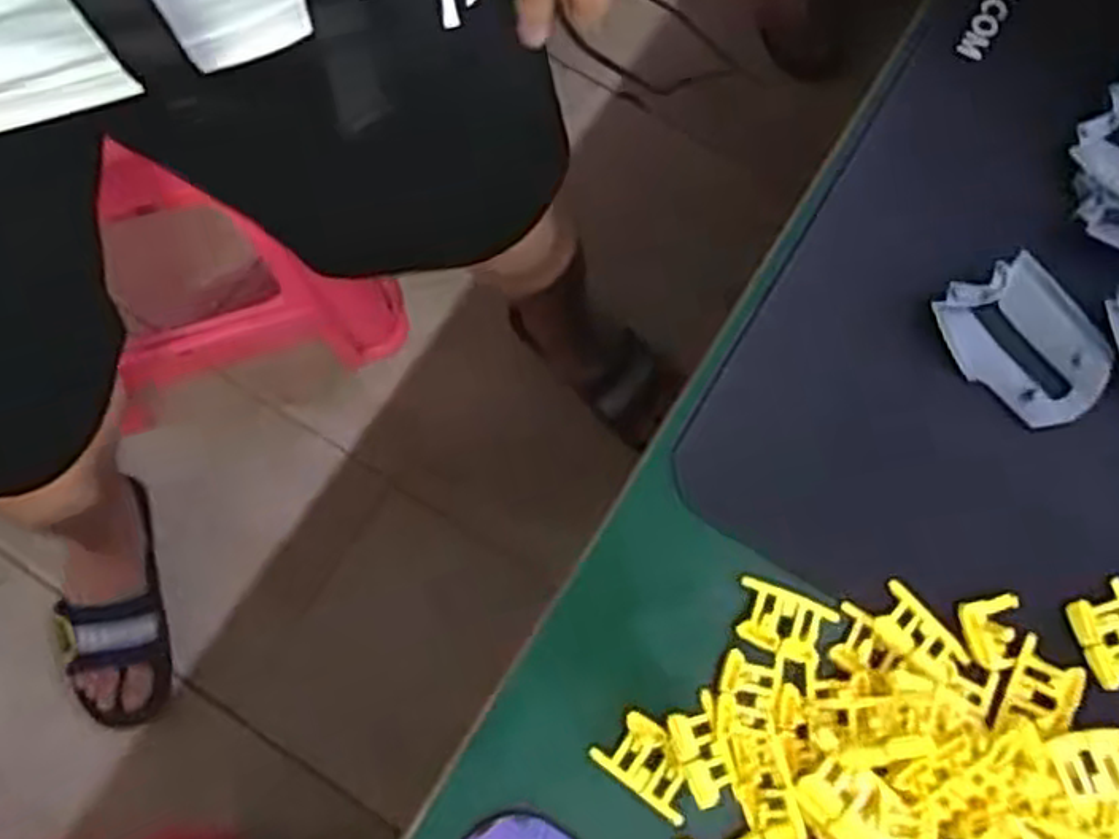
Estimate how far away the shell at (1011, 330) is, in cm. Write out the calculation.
Endpoints: (951, 282), (1075, 422)
Actual size ≈ 8.8 cm
Size in the image = sqrt((1075 - 951)^2 + (422 - 282)^2) = 187 px
Focal length ≈ 1010 px
Distance = focal length * actual size / size in the image = 1010 * 8.8 / 187 = 47.5 cm
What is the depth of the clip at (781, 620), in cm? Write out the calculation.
Endpoints: (742, 585), (839, 615)
Actual size ≈ 4.3 cm
Size in the image = sqrt((839 - 742)^2 + (615 - 585)^2) = 102 px
Distance = focal length * actual size / size in the image = 1010 * 4.3 / 102 = 42.6 cm
